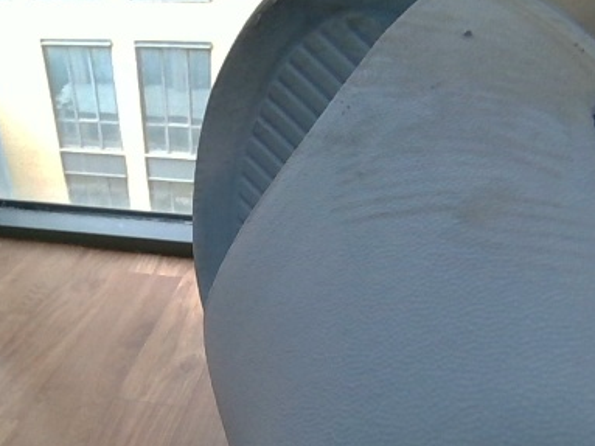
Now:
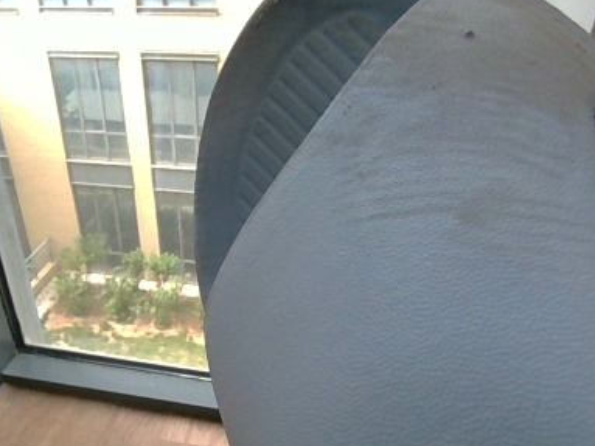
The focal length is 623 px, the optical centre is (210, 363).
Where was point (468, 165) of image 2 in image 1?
moved
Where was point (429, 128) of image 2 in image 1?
moved
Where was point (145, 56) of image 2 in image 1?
[138, 43]
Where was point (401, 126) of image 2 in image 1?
moved
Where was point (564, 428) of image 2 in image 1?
on the gripper
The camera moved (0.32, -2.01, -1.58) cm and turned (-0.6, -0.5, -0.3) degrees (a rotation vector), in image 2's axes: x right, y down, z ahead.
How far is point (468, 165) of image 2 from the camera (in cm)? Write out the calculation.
In image 1: it moved, so can't triangulate
Depth by eye ≈ 8.1 cm
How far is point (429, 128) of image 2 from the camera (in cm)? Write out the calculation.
In image 1: it moved, so can't triangulate
Depth by eye ≈ 8.7 cm
